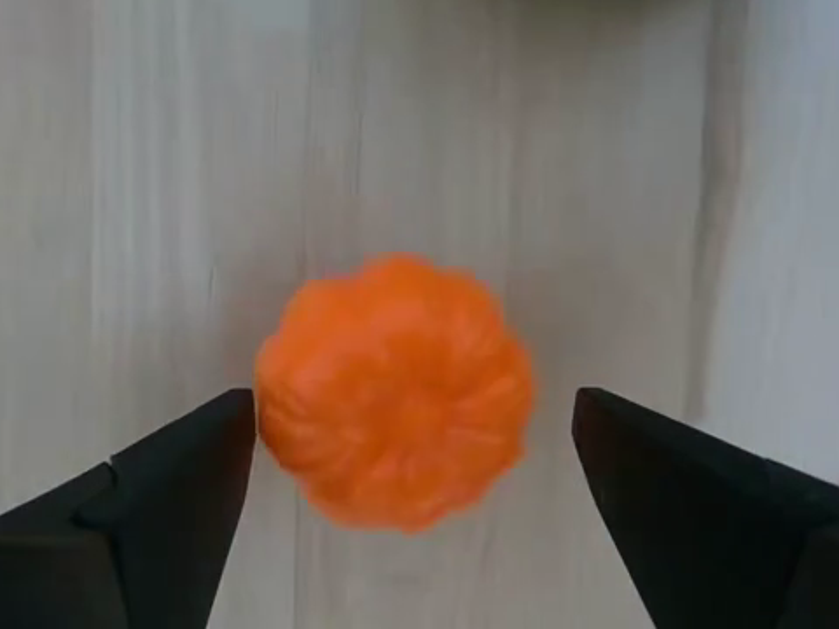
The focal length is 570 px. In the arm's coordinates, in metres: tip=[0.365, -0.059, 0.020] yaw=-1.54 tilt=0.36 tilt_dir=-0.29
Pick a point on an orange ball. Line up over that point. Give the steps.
Orange ball: at (395, 411)
Going straight down, the gripper lands at: (420, 418)
Offset right in the picture ≈ -0.007 m
Offset up in the picture ≈ 0.003 m
Picture right, in the arm's axes = (cos(yaw), sin(yaw)) = (cos(-1.54), sin(-1.54)) = (0.031, -1.000)
Picture up, in the arm's axes = (-sin(yaw), cos(yaw)) = (1.000, 0.031)
Move = offset right × picture right + offset up × picture up = -0.007 × (0.031, -1.000) + 0.003 × (1.000, 0.031) = (0.003, 0.007) m
Goal = tip + move = (0.365, -0.059) + (0.003, 0.007) = (0.368, -0.052) m
Length of the move = √(0.003² + 0.007²) = 0.008 m
Lined up already (within 0.02 m)? 0.008 < 0.02, so yes
